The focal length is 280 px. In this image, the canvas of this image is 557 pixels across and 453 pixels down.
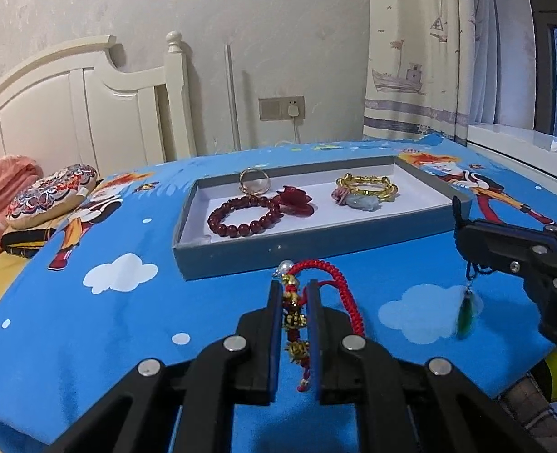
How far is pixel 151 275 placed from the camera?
0.234 m

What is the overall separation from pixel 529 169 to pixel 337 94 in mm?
803

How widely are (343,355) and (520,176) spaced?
0.537 m

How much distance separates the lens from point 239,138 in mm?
975

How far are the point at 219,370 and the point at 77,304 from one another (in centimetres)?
21.3

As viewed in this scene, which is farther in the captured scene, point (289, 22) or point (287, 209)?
point (289, 22)

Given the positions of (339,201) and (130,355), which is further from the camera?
(339,201)

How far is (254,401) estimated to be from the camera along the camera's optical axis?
0.068m

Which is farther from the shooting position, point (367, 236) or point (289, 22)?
point (289, 22)

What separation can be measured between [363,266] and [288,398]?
12.6 centimetres

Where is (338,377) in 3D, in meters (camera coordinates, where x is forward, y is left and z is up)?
(0.070, -0.016, -0.043)

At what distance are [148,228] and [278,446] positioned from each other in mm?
285

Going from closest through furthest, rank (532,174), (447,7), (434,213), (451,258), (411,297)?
1. (411,297)
2. (451,258)
3. (434,213)
4. (532,174)
5. (447,7)

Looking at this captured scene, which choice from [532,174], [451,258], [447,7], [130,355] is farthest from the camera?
[447,7]

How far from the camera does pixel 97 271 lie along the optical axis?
0.793ft

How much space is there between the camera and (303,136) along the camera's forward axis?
1.067 metres

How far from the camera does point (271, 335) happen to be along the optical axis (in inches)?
3.41

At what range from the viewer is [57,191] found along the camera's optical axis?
0.623 meters

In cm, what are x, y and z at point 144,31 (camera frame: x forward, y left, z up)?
(80.0, 53.5, 74.8)

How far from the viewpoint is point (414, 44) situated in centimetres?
63.7

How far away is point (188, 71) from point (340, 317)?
108.1cm

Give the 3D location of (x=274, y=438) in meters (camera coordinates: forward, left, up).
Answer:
(0.108, 0.004, -0.103)

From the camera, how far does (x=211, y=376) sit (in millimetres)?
64
